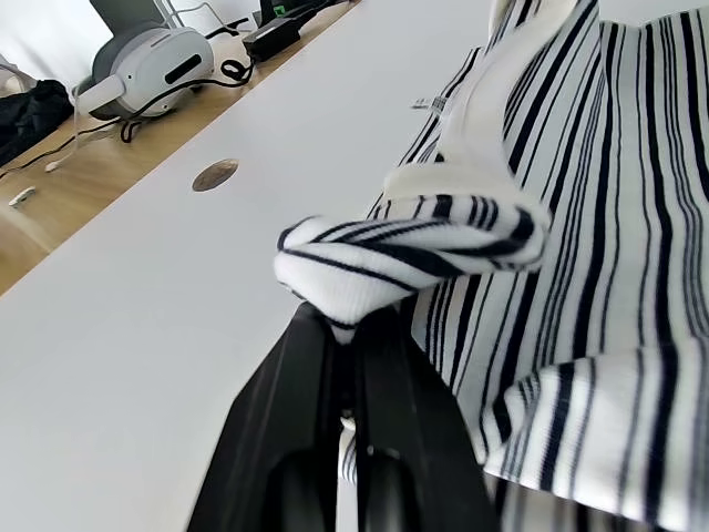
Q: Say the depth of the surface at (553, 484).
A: It's about 4.0 inches away.
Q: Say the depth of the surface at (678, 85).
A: It's about 7.8 inches away.
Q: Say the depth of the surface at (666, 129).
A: It's about 7.2 inches away.
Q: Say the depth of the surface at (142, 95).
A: It's about 19.8 inches away.
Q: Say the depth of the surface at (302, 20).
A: It's about 25.1 inches away.
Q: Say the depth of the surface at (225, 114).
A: It's about 18.4 inches away.
